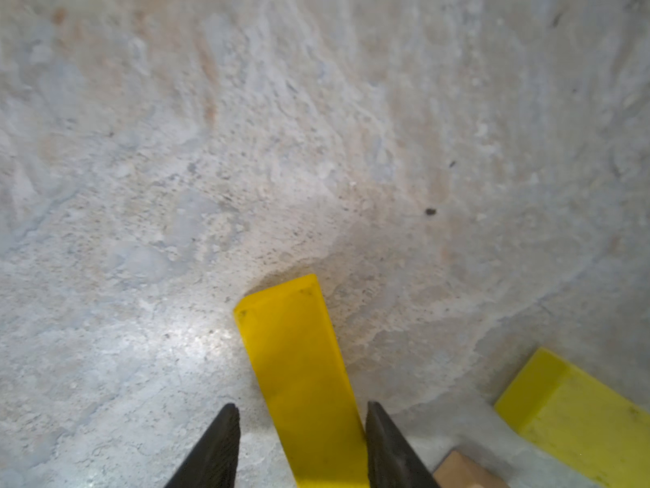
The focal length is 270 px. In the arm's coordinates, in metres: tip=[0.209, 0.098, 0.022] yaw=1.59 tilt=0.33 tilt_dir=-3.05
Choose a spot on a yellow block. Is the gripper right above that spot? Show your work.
Yellow block: pixel (306, 338)
Spot straight below the gripper: (299, 415)
Error right in the image ≈ 0.001 m
Error up in the image ≈ 0.026 m
Image right, in the arm's axes = (cos(yaw), sin(yaw)) = (cos(1.59), sin(1.59)) = (-0.019, 1.000)
Image up, in the arm's axes = (-sin(yaw), cos(yaw)) = (-1.000, -0.019)
Move = error right · image right + error up · image up = 0.001 · (-0.019, 1.000) + 0.026 · (-1.000, -0.019) = (-0.026, 0.001) m
New position = tip + move = (0.209, 0.098) + (-0.026, 0.001) = (0.183, 0.099) m
Distance to move = √((-0.026)² + 0.001²) = 0.026 m
Lined up (within 0.02 m)? 0.026 ≥ 0.02, so no
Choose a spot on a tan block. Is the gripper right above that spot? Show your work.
Tan block: pixel (462, 471)
Spot straight below the gripper: (299, 415)
Error right in the image ≈ 0.063 m
Error up in the image ≈ -0.026 m
Image right, in the arm's axes = (cos(yaw), sin(yaw)) = (cos(1.59), sin(1.59)) = (-0.019, 1.000)
Image up, in the arm's axes = (-sin(yaw), cos(yaw)) = (-1.000, -0.019)
Move = error right · image right + error up · image up = 0.063 · (-0.019, 1.000) + (-0.026) · (-1.000, -0.019) = (0.025, 0.063) m
New position = tip + move = (0.209, 0.098) + (0.025, 0.063) = (0.234, 0.161) m
Distance to move = √(0.025² + 0.063²) = 0.068 m
Lined up (within 0.02 m)? 0.068 ≥ 0.02, so no
